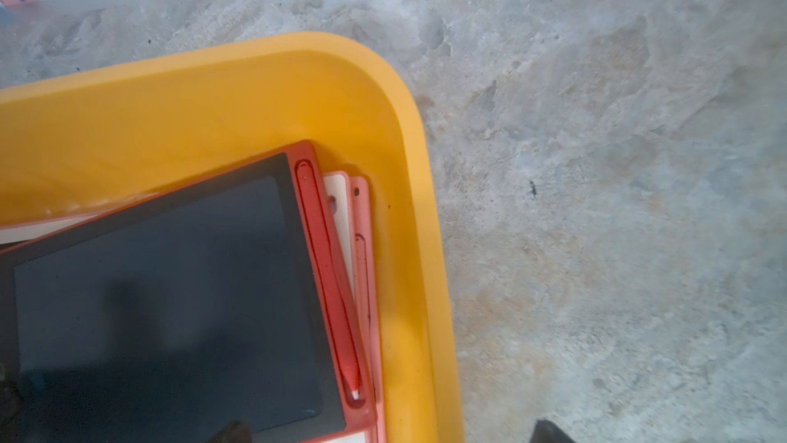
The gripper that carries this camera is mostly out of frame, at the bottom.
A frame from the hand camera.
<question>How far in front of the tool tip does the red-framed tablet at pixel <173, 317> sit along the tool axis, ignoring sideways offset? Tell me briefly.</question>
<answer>58 millimeters from the fingertips.</answer>
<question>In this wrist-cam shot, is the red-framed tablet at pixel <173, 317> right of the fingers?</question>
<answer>no</answer>
